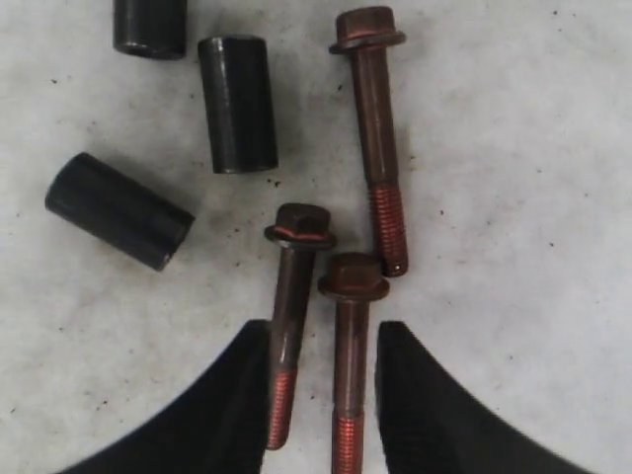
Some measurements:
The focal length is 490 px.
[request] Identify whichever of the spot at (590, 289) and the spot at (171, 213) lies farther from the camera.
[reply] The spot at (590, 289)
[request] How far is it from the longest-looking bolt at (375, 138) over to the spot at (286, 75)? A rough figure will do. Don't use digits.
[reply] Thirty-one millimetres
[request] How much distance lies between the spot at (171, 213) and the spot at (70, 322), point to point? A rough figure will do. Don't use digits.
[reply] Forty-seven millimetres
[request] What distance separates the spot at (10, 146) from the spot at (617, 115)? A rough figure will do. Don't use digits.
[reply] One hundred seventy-three millimetres
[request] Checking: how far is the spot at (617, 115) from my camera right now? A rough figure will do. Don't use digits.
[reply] One hundred forty-six millimetres
